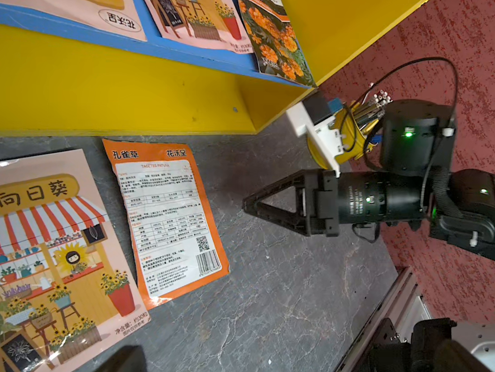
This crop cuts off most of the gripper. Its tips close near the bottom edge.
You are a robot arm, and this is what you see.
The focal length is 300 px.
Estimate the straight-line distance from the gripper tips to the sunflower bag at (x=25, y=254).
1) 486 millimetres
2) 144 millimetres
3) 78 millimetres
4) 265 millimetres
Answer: 4)
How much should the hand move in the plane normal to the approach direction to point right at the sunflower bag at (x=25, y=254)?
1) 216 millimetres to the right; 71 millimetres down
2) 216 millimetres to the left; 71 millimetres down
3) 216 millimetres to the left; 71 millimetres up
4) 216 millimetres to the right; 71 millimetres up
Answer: 2)
